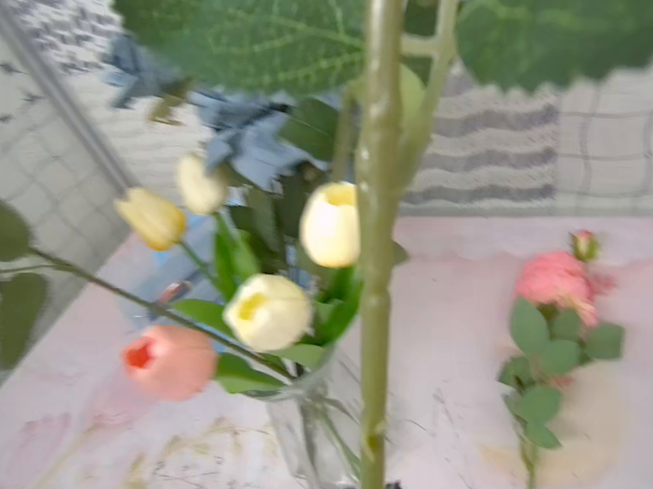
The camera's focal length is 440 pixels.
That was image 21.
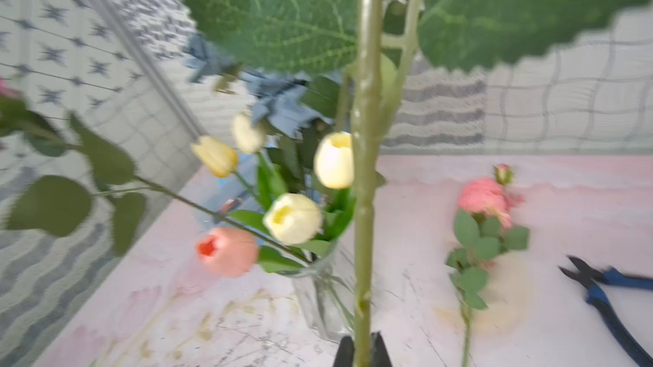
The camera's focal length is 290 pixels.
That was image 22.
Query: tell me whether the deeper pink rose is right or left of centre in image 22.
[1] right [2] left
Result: [1] right
